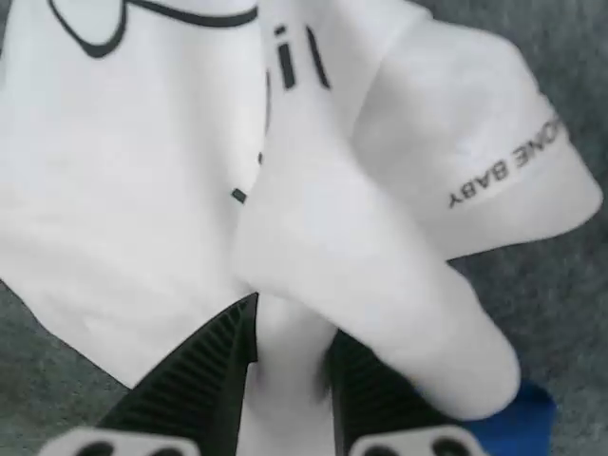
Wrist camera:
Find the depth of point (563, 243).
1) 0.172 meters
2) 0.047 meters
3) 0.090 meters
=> 1
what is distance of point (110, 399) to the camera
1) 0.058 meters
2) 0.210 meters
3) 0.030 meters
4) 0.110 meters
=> 2
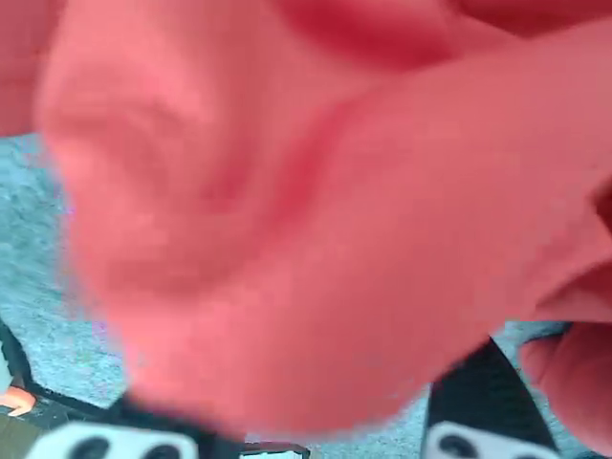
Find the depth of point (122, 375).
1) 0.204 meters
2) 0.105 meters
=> 1
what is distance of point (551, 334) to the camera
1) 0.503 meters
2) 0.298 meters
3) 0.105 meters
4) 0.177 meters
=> 4
